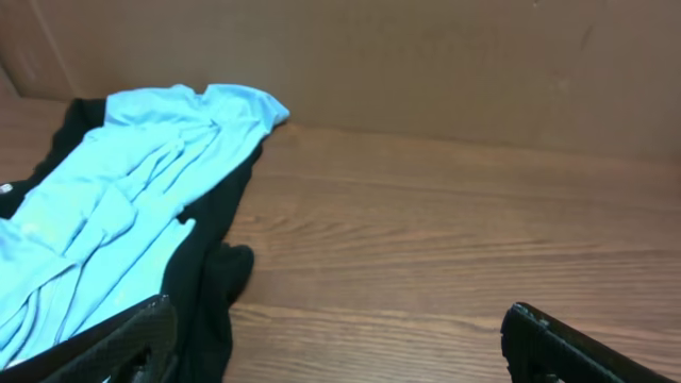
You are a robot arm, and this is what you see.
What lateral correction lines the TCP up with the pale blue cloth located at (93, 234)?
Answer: 22.7 centimetres to the left to line up with the pale blue cloth.
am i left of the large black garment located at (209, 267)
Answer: no
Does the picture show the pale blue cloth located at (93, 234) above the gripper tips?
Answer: Yes.
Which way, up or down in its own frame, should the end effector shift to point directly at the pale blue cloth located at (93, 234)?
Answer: In the end effector's frame, pointing straight at the pale blue cloth located at (93, 234) requires the gripper to move down.
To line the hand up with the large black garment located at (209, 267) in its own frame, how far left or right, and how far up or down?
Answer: In the gripper's own frame, pointing the fingers straight at the large black garment located at (209, 267) calls for a shift of 11.7 centimetres to the left and 12.2 centimetres down.
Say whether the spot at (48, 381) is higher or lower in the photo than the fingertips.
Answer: The spot at (48, 381) is lower in the photo.
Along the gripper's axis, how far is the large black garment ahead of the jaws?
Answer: 17.4 centimetres or so.
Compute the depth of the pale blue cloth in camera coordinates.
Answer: Estimated at 31.2 centimetres.
